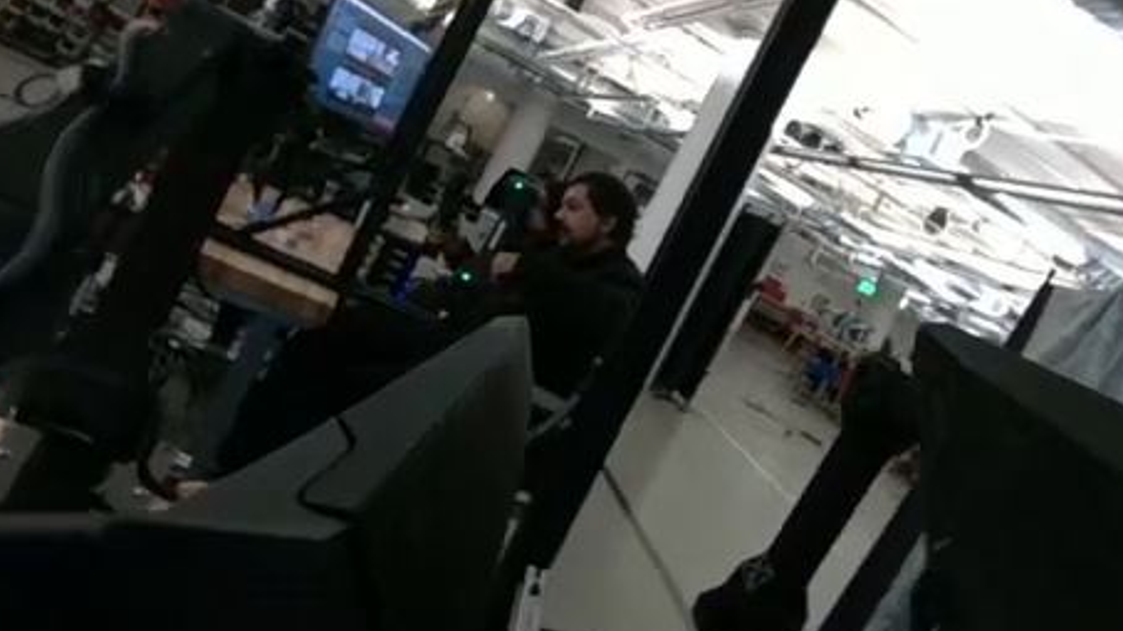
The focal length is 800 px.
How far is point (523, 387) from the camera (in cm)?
9.8
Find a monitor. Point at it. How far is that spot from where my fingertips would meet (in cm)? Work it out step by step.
Where the fingertips would meet: pixel (722, 369), depth: about 11.0 cm
Monitor: pixel (372, 53), depth: about 294.7 cm
Forward = object depth - fingertip depth = 294.7 - 11.0 = 283.7 cm
Right of the fingertips: about -102.7 cm
Down from the fingertips: about -67.0 cm
Straight-line distance = sqrt(forward^2 + right^2 + down^2) = sqrt(283.7^2 + (-102.7)^2 + (-67.0)^2) = 309.1 cm
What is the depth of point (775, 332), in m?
5.210
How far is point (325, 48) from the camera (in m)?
2.812
